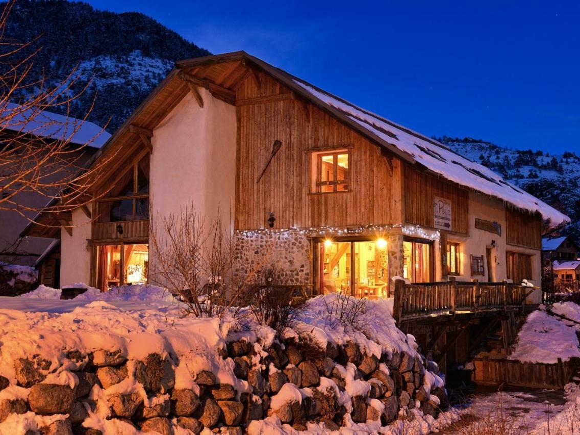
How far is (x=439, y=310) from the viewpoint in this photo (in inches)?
671

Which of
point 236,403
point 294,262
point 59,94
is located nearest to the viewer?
point 59,94

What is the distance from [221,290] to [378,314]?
435 cm

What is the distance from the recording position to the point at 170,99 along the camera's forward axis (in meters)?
20.7

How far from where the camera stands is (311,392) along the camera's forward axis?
11104mm

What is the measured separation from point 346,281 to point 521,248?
11618mm

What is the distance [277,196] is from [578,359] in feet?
37.3

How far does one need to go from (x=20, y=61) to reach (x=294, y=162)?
12.7 m

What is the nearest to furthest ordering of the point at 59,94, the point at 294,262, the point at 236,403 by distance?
the point at 59,94
the point at 236,403
the point at 294,262

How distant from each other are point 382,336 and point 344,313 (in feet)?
3.30

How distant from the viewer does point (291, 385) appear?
1074cm

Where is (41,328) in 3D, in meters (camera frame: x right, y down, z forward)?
(-3.09, 1.38, 8.15)

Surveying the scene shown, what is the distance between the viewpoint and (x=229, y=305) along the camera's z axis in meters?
11.1

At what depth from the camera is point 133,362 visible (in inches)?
335

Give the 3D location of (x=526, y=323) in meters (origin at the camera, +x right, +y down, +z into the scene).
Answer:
(9.15, 4.11, 25.09)

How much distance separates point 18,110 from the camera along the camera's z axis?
7.07 meters

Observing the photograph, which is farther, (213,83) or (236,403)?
(213,83)

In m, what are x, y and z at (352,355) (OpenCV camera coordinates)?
(1.20, 2.65, 12.53)

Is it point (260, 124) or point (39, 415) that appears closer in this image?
point (39, 415)

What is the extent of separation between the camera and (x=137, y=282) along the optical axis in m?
21.9

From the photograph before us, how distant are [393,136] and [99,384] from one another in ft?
47.9

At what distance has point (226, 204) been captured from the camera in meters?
20.7

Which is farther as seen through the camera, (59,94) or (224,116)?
(224,116)
